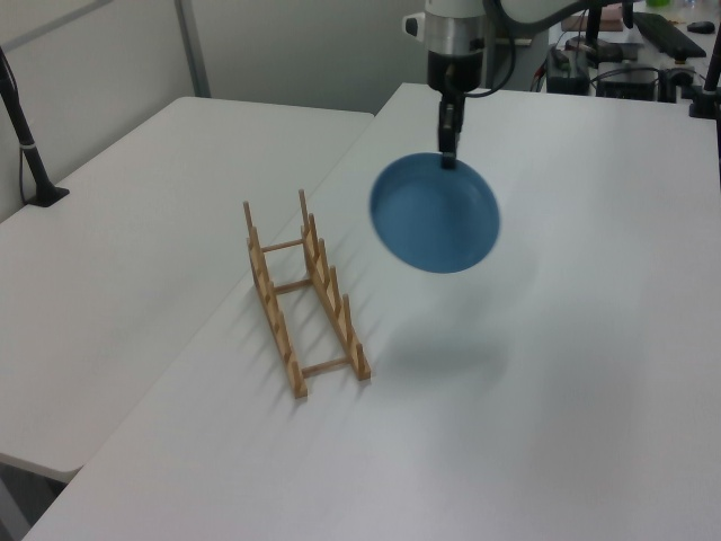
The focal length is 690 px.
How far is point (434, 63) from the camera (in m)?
0.929
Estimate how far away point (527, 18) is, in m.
0.772
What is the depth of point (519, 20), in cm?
77.6
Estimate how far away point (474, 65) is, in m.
0.924
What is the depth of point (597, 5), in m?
0.764
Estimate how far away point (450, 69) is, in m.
0.921
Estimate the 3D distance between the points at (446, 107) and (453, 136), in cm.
4.1
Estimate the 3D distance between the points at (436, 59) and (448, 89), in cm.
4.3
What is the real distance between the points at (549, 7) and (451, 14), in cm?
14.8
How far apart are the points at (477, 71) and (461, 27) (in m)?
0.073
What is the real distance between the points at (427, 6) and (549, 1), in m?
0.188
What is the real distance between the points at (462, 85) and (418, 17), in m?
0.109
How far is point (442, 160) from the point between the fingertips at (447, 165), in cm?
1.7
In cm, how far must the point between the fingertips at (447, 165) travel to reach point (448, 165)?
1.9
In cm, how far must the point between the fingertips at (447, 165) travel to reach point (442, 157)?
2.2
